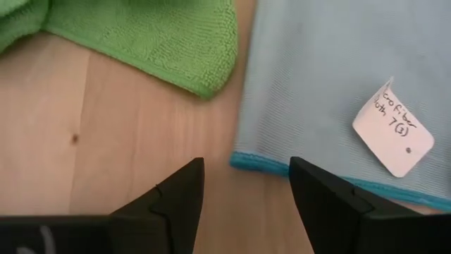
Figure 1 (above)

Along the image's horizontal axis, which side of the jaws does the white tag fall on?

right

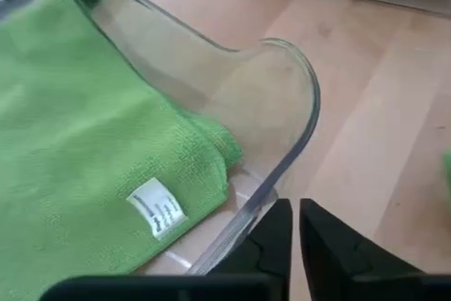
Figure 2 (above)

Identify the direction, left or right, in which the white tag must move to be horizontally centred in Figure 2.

right

